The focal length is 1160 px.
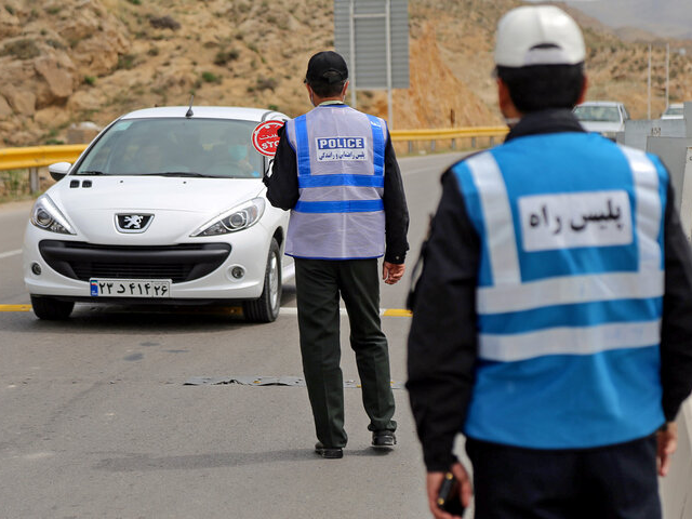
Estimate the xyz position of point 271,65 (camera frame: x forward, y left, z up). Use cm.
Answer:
(5163, 330, 866)

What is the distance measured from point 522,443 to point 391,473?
299 cm

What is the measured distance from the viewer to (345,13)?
1534 inches

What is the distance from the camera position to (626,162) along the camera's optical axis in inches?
99.0

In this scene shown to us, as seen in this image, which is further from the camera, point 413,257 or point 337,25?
point 337,25

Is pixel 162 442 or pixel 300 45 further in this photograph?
pixel 300 45

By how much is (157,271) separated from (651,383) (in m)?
6.34

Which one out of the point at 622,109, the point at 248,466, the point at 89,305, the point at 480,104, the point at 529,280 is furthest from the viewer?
the point at 480,104

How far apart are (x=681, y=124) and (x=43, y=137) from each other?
109ft

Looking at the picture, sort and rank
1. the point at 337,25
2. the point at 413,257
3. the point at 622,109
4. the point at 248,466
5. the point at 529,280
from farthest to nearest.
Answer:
1. the point at 337,25
2. the point at 622,109
3. the point at 413,257
4. the point at 248,466
5. the point at 529,280

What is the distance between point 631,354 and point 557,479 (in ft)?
1.06

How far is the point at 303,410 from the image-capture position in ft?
21.3

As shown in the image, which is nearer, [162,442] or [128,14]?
[162,442]

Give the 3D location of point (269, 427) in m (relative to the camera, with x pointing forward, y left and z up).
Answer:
(6.12, 0.40, -0.89)

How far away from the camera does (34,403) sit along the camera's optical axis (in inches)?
260

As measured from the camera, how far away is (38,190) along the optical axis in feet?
72.4

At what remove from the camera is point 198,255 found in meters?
8.53

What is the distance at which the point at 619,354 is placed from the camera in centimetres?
250

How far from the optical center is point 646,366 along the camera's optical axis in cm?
256

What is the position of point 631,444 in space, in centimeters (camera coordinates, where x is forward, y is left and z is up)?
(249, -62, -40)

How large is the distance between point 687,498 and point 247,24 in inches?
2110

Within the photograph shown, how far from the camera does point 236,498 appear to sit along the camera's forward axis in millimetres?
4990

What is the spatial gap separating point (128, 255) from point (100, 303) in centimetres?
85
